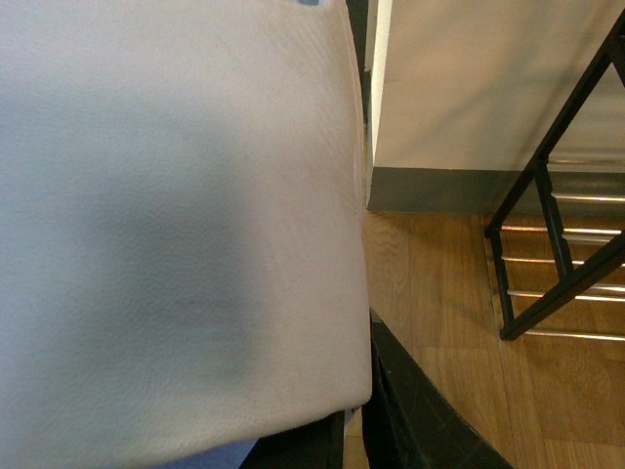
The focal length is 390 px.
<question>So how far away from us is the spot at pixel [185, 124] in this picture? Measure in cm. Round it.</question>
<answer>The spot at pixel [185, 124] has a depth from the camera of 6cm.</answer>
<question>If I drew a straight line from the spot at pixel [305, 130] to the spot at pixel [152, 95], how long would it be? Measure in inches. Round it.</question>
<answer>The segment joining the spot at pixel [305, 130] and the spot at pixel [152, 95] has a length of 1in.</answer>
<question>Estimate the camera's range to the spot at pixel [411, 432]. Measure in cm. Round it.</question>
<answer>From the viewpoint of this photo, the spot at pixel [411, 432] is 6cm away.</answer>
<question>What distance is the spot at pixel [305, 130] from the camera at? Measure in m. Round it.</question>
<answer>In this image, the depth of the spot at pixel [305, 130] is roughly 0.07m.</answer>
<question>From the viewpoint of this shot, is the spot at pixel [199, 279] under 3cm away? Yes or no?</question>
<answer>no</answer>
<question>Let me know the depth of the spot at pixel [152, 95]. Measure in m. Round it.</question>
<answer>The spot at pixel [152, 95] is at a depth of 0.06m.</answer>
